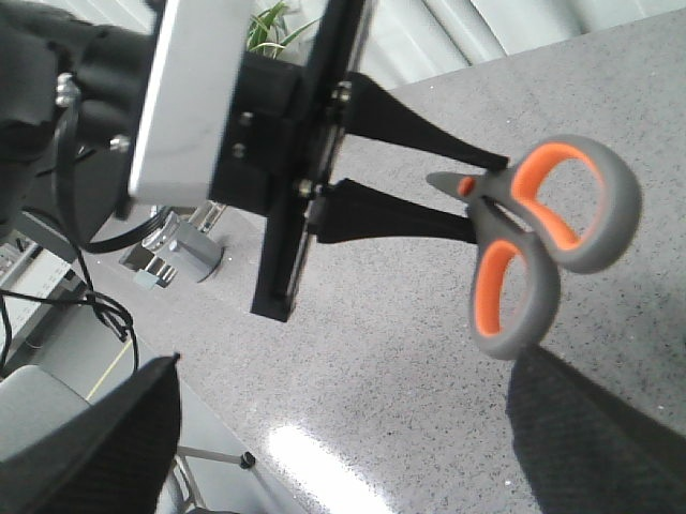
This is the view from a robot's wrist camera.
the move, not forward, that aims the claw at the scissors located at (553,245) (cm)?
6.3 cm to the right, then 1.5 cm up
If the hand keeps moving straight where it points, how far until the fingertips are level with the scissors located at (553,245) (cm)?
5.1 cm
